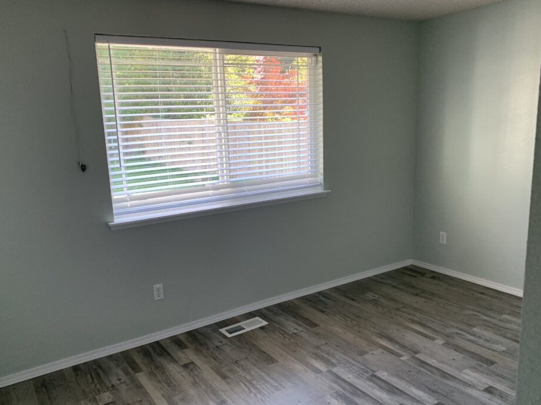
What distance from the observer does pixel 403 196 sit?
13.7 feet

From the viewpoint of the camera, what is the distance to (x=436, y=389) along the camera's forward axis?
233 cm

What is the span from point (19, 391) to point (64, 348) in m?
0.33

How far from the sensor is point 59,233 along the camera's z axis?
2548mm

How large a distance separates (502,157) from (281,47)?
1984 mm

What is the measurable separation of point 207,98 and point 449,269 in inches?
107

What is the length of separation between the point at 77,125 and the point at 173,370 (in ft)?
5.23

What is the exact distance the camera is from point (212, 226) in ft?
10.2

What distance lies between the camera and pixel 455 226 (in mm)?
3948

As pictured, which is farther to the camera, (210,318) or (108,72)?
(210,318)

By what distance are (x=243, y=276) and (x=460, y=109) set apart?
7.74 ft

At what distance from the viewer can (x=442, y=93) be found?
3.89m

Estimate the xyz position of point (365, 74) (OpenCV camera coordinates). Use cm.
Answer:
(82, -110, 372)

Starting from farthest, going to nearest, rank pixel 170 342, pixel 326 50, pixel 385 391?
pixel 326 50, pixel 170 342, pixel 385 391

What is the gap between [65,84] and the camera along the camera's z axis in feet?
8.09

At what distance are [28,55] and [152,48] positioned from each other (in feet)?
2.41

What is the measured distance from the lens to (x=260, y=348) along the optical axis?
2824 millimetres

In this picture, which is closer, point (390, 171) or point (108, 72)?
point (108, 72)

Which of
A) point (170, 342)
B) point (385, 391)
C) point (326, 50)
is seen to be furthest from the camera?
point (326, 50)

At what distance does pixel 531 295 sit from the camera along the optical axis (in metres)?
0.74

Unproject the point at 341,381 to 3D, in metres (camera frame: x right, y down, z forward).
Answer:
(0.40, 1.02, 2.43)

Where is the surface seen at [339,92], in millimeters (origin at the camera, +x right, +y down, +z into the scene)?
(571, -915, 3587)

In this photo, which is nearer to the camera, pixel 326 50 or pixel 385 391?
pixel 385 391
